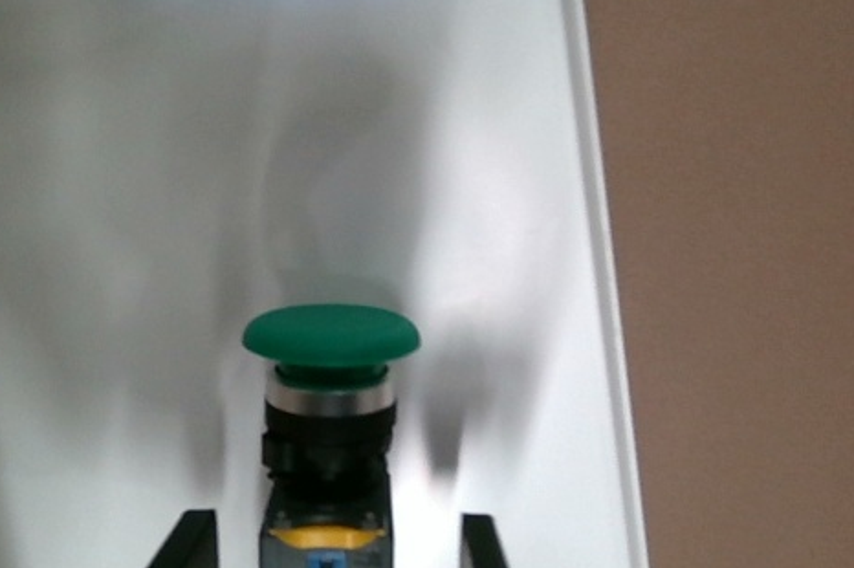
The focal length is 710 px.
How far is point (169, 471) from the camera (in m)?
0.180
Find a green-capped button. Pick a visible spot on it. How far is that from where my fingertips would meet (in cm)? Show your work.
Where the fingertips would meet: at (342, 552), depth ≈ 16.4 cm
Green-capped button: at (325, 345), depth ≈ 15.0 cm
Forward = object depth - fingertip depth = 15.0 - 16.4 = -1.4 cm
Right of the fingertips ≈ -0.3 cm
Down from the fingertips ≈ -4.9 cm
Distance = √(forward² + right² + down²) = √((-1.4)² + (-0.3)² + (-4.9)²) = 5.1 cm
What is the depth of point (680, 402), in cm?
20.0
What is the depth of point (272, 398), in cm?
15.3
